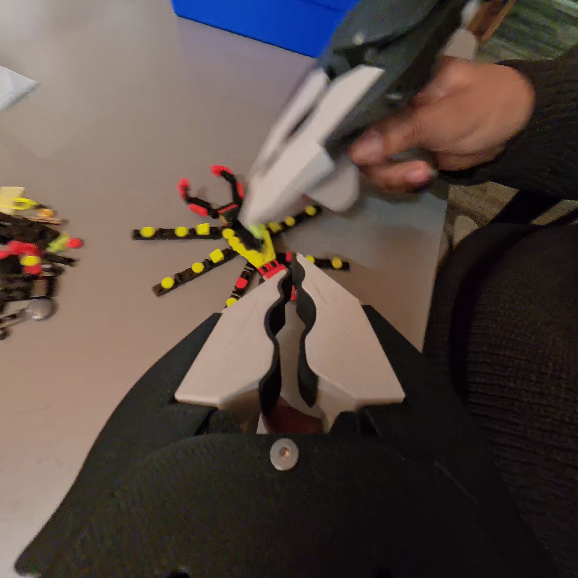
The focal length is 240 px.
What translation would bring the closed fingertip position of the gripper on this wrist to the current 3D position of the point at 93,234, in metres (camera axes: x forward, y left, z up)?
(0.043, 0.158, 0.030)

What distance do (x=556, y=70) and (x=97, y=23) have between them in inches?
18.14

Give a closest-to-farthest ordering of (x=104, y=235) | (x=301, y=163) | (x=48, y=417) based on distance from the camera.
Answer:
(x=301, y=163) < (x=48, y=417) < (x=104, y=235)

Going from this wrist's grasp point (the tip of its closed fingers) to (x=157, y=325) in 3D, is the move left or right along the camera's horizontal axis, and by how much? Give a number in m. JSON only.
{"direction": "left", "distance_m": 0.096}

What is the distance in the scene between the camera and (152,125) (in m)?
0.245

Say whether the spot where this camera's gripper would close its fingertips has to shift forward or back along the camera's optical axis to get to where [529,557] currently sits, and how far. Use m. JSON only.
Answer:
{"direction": "back", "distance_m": 0.112}

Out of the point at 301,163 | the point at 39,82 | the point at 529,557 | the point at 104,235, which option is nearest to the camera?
the point at 529,557

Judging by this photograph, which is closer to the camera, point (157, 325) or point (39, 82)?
point (157, 325)

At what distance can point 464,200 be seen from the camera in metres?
1.259

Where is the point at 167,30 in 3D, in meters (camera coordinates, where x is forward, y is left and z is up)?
(0.304, 0.152, 0.324)

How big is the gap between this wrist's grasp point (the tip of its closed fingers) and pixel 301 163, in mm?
58

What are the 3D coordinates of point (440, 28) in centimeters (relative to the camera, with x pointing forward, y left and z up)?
(10.0, -6.3, 10.8)

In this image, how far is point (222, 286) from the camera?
195 millimetres

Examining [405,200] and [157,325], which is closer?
[157,325]

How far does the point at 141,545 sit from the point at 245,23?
0.462 m

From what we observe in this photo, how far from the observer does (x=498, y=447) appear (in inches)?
5.59

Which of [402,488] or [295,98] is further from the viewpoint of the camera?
[295,98]

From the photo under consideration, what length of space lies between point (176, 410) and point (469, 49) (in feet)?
2.041

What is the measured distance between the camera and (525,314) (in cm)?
16.7

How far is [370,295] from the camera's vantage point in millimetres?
210

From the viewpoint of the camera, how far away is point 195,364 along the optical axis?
7.4 cm

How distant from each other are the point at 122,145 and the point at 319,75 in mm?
196

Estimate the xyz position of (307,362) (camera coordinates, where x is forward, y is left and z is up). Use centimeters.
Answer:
(7.4, -0.6, -2.2)

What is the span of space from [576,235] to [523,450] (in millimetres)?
179

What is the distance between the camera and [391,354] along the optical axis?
7.8 centimetres

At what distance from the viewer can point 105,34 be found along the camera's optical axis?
0.935ft

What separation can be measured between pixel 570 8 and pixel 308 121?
447.5 centimetres
